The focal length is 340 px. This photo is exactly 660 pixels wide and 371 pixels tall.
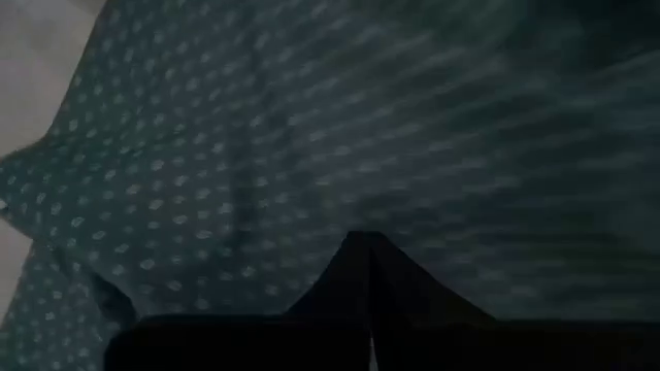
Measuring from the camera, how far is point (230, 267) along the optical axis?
0.487 ft

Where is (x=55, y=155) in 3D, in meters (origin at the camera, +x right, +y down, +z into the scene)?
(-0.146, -0.017, 0.175)

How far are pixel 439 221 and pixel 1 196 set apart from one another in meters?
0.215

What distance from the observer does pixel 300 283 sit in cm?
13.9

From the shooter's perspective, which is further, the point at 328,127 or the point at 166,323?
the point at 328,127

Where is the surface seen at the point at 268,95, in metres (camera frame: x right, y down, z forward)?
(-0.028, -0.041, 0.149)

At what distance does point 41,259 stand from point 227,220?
0.357ft

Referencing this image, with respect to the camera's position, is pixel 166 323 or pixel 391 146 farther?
pixel 391 146

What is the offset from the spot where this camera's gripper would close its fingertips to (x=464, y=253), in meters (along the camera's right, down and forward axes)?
(0.040, 0.006, 0.016)

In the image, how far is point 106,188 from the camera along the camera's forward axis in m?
0.165

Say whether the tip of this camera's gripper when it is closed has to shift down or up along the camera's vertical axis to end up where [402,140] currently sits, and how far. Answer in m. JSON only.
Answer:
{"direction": "up", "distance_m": 0.037}

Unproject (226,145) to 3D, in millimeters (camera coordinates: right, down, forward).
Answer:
(-48, -19, 155)

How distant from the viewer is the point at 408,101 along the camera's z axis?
0.131 metres

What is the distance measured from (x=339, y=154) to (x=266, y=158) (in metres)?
0.034

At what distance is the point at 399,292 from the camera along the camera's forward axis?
2.64 inches

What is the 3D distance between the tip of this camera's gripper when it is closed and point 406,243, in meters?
0.027

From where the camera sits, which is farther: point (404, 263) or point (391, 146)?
point (391, 146)

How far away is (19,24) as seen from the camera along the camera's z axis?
183mm

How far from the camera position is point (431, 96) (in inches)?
5.09

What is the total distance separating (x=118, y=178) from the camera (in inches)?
6.48

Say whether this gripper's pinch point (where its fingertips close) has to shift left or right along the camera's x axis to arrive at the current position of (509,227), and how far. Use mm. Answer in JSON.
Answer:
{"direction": "right", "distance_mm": 55}

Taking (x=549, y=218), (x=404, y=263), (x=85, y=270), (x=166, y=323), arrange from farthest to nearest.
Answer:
(x=85, y=270), (x=549, y=218), (x=404, y=263), (x=166, y=323)

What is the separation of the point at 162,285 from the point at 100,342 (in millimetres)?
49

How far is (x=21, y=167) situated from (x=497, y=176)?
22.8 centimetres

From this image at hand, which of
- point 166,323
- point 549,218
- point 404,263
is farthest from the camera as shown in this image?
point 549,218

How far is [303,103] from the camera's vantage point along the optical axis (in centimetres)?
14.3
